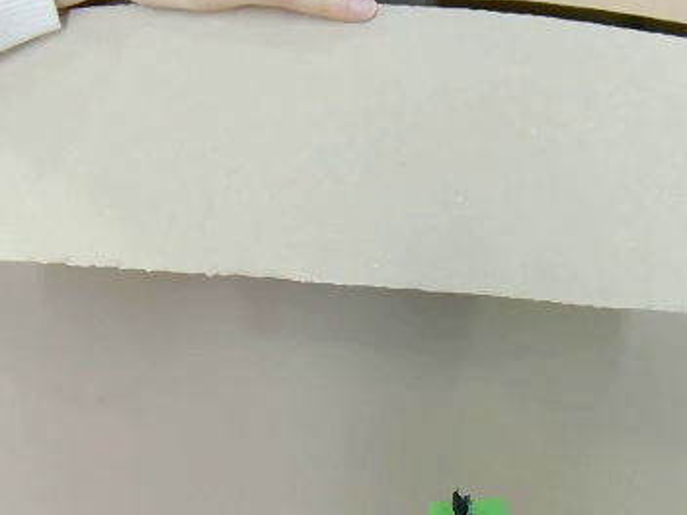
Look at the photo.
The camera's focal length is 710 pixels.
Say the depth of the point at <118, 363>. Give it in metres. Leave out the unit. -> 0.434
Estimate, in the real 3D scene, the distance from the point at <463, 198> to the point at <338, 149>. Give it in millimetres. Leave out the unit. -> 55
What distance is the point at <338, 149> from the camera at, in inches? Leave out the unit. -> 11.4
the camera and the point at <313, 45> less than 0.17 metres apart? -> Nope
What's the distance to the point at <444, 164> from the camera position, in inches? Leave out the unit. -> 11.3
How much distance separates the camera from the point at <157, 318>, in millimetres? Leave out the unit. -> 428
